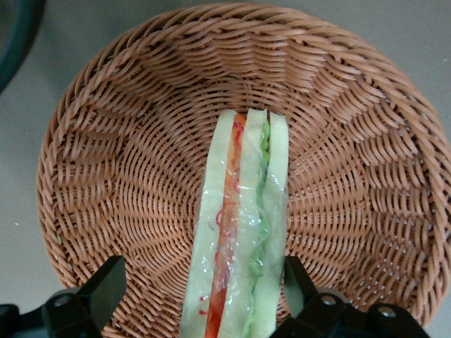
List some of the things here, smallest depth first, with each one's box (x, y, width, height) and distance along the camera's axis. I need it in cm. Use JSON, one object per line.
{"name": "wrapped sandwich", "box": [179, 109, 109, 229], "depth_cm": 13.4}
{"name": "brown wicker basket", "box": [37, 4, 414, 333], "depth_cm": 23.1}

